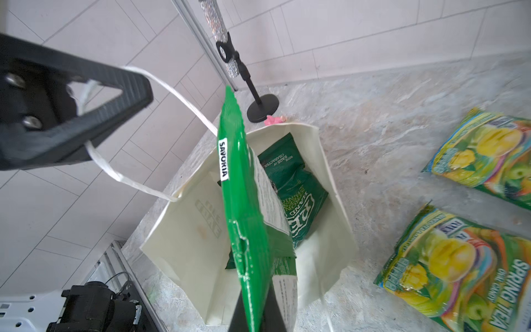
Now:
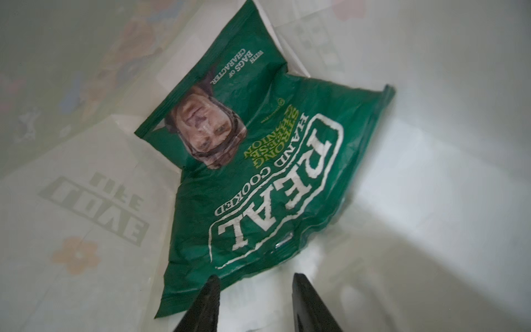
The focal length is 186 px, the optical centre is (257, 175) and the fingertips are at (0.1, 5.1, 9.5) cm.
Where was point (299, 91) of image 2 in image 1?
[307, 177]
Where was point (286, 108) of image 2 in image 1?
[300, 186]
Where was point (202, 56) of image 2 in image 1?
[262, 152]
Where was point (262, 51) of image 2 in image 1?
[292, 156]
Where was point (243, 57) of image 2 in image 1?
[282, 157]
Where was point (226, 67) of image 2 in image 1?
[273, 160]
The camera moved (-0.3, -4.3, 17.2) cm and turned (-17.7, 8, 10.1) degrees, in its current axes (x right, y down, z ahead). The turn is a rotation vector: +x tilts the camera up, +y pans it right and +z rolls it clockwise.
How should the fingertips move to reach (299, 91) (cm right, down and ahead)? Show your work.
In image 1: (307, 177)
Lens distortion: small
With the camera's turn undone = (307, 177) rotated by (17.7, -8, -10.1) degrees = (276, 112)
Disparity in x = 276 - 299 = -23 px
Pixels from centre = 276 - 257 = 19 px
Depth = (focal length * move right - pixels from centre * move ahead) / disparity = (186 * (-0.3) - 19 * 17.2) / (-23) = (-55.8 - 326.8) / (-23) = -382.6 / (-23) = 16.6 cm
Right of the camera ≈ 3.7 cm
Down from the camera ≈ -7.0 cm
Offset = (right, down, depth) - fingertips = (3.7, -7.0, 16.6) - (0.1, 5.1, 9.5) = (3.6, -12.1, 7.1) cm
Would the fingertips close on that exact spot? no
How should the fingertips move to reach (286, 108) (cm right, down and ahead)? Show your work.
In image 1: (300, 186)
Lens distortion: small
With the camera's turn undone = (300, 186) rotated by (17.7, -8, -10.1) degrees = (270, 123)
Disparity in x = 270 - 286 = -16 px
Pixels from centre = 270 - 257 = 13 px
Depth = (focal length * move right - pixels from centre * move ahead) / disparity = (186 * (-0.3) - 13 * 17.2) / (-16) = (-55.8 - 223.6) / (-16) = -279.4 / (-16) = 17.5 cm
Right of the camera ≈ 2.8 cm
Down from the camera ≈ -5.8 cm
Offset = (right, down, depth) - fingertips = (2.8, -5.8, 17.5) - (0.1, 5.1, 9.5) = (2.7, -10.9, 8.0) cm
Would the fingertips close on that exact spot? no
